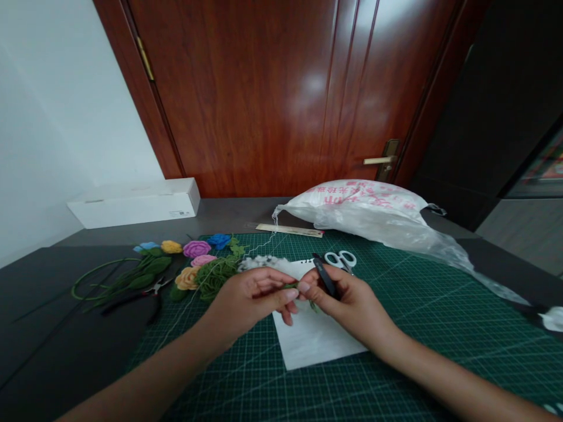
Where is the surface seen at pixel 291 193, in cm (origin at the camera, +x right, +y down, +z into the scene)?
(4.8, -11.2, 89.1)

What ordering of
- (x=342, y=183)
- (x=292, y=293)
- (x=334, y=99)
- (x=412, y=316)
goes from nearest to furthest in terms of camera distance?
(x=292, y=293) → (x=412, y=316) → (x=342, y=183) → (x=334, y=99)

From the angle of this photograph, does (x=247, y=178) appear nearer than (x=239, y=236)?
No

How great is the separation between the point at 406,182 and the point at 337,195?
1.860 feet

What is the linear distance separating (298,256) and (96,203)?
683 mm

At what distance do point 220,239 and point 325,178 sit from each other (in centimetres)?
59.2

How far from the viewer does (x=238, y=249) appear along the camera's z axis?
472 mm

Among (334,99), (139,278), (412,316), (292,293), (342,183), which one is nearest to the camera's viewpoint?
(292,293)

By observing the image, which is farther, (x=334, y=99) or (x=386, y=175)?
(x=386, y=175)

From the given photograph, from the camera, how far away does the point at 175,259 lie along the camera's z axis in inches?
17.42

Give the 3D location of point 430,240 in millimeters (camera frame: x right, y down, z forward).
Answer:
(220, 56, 288)

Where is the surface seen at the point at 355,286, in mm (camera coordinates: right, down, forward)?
(87, 119, 227)

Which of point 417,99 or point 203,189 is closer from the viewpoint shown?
point 417,99

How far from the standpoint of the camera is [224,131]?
0.709 meters

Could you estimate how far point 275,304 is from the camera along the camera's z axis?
217 millimetres

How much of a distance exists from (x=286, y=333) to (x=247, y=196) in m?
0.707

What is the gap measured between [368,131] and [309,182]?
33.9 cm

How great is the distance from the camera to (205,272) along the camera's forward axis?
13.02 inches

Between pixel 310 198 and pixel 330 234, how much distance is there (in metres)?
0.163

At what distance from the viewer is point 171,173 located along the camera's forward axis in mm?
791

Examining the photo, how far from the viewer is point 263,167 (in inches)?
31.61

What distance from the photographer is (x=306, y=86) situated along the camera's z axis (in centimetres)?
63.2

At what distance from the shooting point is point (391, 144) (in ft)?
2.516
